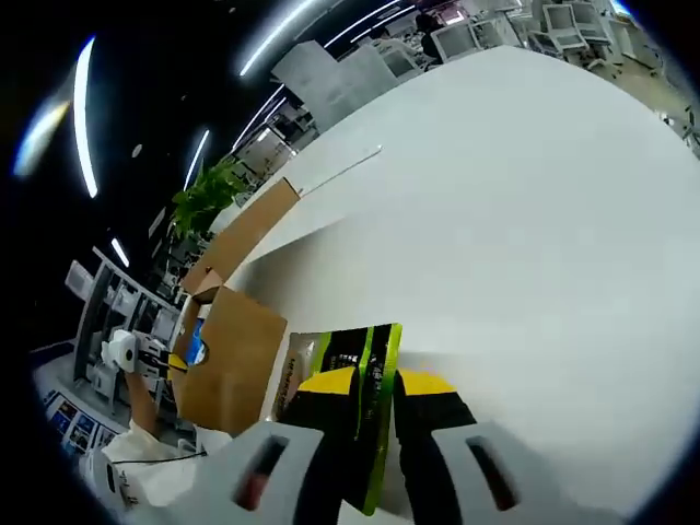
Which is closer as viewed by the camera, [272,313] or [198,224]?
[272,313]

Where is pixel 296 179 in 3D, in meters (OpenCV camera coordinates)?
(-0.220, -0.264, 0.643)

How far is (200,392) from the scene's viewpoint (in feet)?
0.482

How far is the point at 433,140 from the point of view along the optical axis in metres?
0.271

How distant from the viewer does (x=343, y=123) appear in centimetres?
74.3

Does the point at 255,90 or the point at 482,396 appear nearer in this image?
the point at 482,396

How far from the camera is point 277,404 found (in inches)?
7.13

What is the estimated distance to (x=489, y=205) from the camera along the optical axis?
0.534ft

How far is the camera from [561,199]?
0.120m

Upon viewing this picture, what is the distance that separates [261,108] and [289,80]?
0.925 meters

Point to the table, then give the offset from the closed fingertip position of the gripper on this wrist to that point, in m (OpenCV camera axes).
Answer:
(492, 219), offset (0.083, -0.091, 0.027)

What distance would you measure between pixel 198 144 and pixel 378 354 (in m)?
5.441

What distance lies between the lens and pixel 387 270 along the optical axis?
19.7 cm

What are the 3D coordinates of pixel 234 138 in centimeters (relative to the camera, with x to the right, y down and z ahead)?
(-314.9, -300.3, 409.4)

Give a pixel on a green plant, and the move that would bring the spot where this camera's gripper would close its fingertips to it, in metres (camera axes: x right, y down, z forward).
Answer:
(202, 197), offset (-0.609, -0.304, 0.514)

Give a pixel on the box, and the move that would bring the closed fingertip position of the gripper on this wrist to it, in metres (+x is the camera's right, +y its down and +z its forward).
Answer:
(232, 356), offset (-0.145, 0.032, 0.056)

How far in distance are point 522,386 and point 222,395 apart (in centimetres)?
24.3

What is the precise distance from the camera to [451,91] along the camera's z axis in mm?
344

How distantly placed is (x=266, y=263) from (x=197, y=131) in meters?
4.757

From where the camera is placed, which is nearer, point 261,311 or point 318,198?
point 261,311
